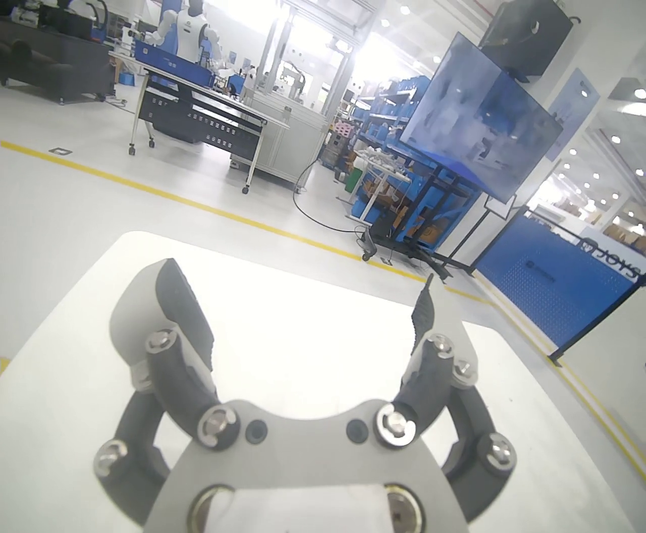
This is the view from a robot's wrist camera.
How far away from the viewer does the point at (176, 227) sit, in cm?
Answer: around 160.4 cm
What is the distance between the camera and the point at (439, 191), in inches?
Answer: around 91.2 in
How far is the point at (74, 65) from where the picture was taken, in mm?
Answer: around 2479 mm
